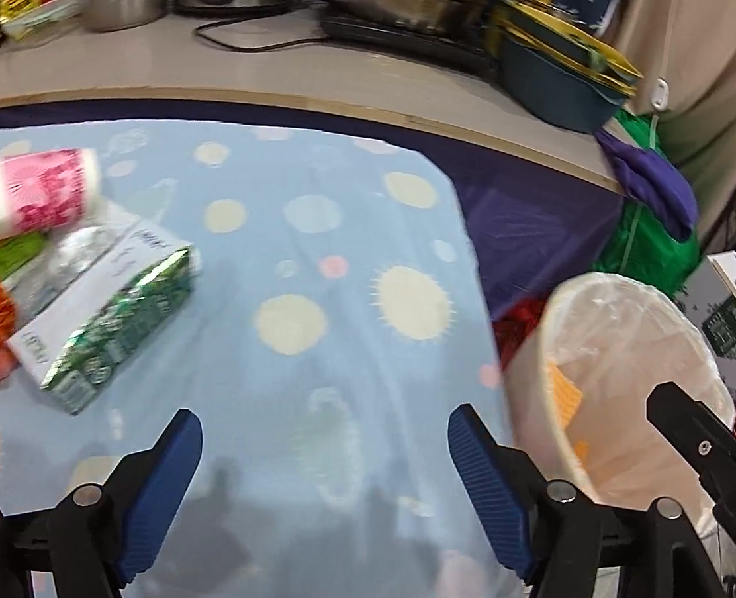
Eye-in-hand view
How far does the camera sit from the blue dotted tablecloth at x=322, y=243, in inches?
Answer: Close to 12.0 in.
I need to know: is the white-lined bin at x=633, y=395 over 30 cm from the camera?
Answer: yes
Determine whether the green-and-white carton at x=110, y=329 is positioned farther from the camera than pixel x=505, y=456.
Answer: yes
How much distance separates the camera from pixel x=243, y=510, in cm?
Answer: That's 18.5 cm.
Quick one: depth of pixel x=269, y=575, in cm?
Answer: 16.8 cm or so.
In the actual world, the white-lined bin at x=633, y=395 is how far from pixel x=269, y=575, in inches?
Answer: ~16.3 in
